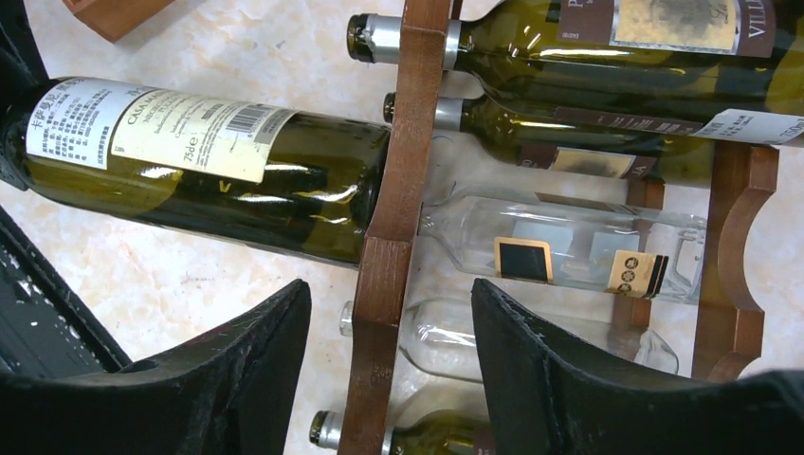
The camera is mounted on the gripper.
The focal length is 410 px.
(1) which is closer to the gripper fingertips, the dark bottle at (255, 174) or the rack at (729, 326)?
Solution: The dark bottle.
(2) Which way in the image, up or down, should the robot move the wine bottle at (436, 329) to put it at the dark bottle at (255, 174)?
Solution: Up.
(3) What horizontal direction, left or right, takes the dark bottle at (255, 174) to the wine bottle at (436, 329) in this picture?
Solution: Right.
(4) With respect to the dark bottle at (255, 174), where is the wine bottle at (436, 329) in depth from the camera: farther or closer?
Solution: Farther.
